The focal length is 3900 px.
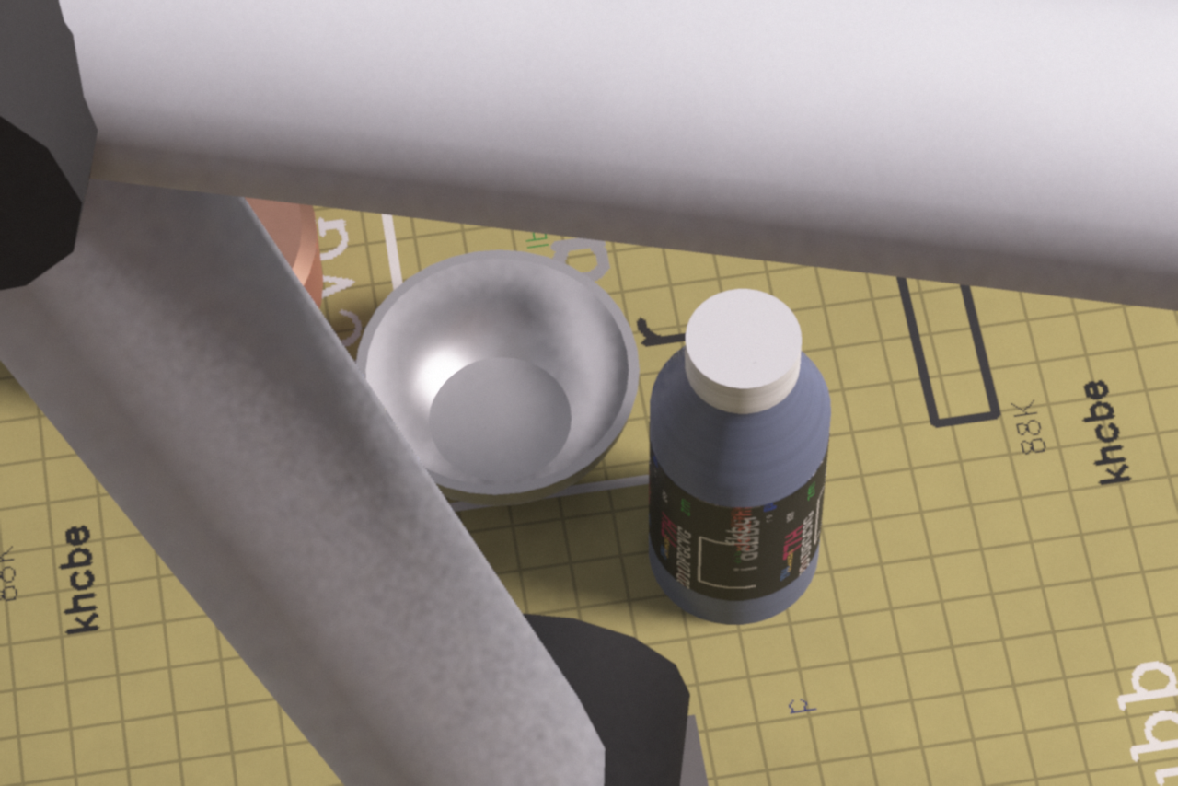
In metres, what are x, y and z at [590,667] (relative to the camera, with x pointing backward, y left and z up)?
(-0.837, 0.000, -0.059)

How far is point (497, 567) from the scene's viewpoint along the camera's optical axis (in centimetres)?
110.6

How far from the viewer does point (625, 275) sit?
1.155 meters

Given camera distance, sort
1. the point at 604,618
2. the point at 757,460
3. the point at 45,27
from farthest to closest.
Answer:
the point at 604,618 → the point at 757,460 → the point at 45,27

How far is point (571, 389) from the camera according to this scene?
1.129 metres

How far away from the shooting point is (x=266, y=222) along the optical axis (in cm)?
112.4

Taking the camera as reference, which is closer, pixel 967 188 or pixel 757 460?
pixel 967 188

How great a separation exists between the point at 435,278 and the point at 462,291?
11 mm

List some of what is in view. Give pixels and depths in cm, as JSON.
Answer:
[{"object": "bowl", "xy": [502, 374], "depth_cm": 113.3}]

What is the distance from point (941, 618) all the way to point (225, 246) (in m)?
0.481

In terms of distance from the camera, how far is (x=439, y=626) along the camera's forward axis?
746 mm

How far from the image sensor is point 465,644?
756 mm

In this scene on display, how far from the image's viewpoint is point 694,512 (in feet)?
3.430

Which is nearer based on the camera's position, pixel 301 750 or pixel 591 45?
pixel 591 45

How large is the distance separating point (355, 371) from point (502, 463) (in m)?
0.407

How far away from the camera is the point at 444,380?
44.58 inches

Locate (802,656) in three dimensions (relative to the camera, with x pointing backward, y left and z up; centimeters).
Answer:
(-109.1, -6.0, -7.4)

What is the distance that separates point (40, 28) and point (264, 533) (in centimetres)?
14.6
